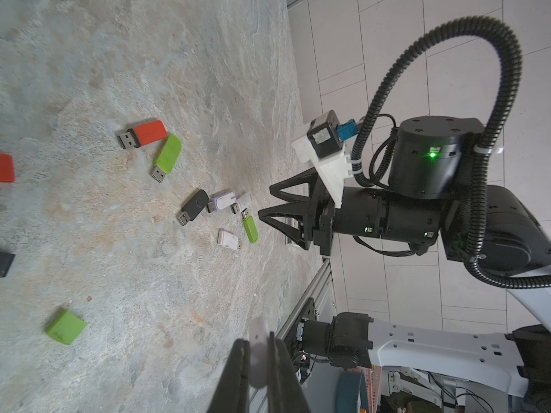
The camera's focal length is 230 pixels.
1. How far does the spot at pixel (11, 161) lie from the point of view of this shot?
135 mm
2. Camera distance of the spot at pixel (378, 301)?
739 mm
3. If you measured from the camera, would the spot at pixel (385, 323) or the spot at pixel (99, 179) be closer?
The spot at pixel (99, 179)
